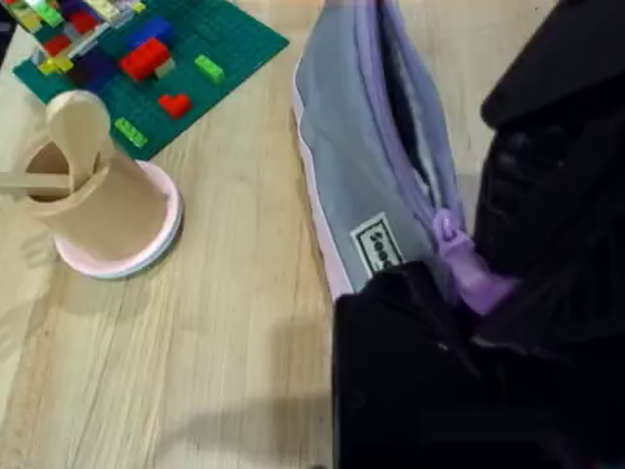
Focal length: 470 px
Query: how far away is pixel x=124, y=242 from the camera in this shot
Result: 272mm.
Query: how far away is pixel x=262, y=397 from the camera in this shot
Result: 251mm.
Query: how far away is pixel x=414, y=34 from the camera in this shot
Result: 349mm.
